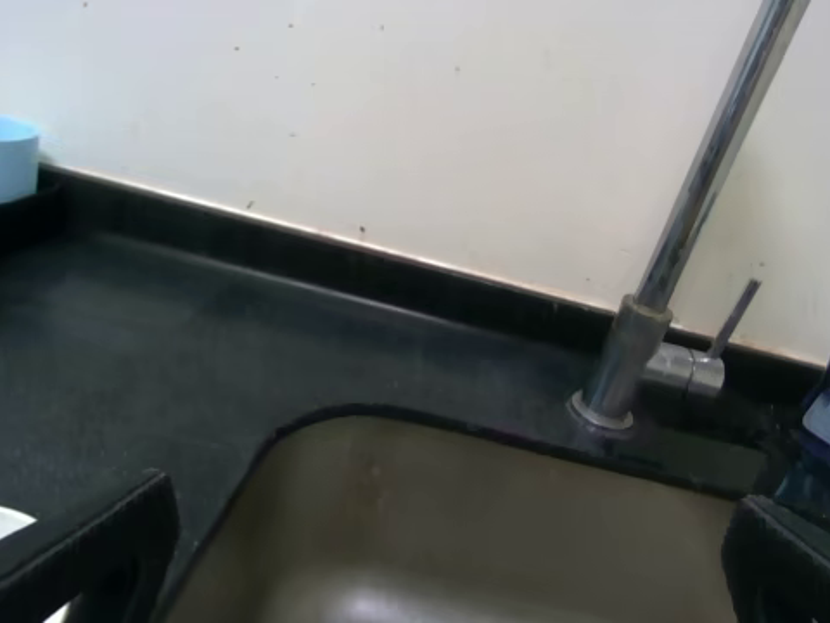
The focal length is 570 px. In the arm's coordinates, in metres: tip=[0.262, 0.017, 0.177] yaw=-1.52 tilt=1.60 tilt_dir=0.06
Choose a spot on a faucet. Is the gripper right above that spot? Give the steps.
Faucet: at (638, 357)
Spot straight below the gripper: below the image
Offset right in the image ≈ 0.145 m
Offset up in the image ≈ 0.259 m
Image right, in the arm's axes = (cos(yaw), sin(yaw)) = (cos(-1.52), sin(-1.52)) = (0.051, -0.999)
Image up, in the arm's axes = (-sin(yaw), cos(yaw)) = (0.999, 0.051)
Move = offset right * image right + offset up * image up = 0.145 * (0.051, -0.999) + 0.259 * (0.999, 0.051) = (0.266, -0.132) m
Goal = tip + move = (0.262, 0.017) + (0.266, -0.132) = (0.528, -0.115) m
Length of the move = sqrt(0.266^2 + (-0.132)^2) = 0.297 m
Lined up (within 0.02 m)? 0.297 >= 0.02, so no
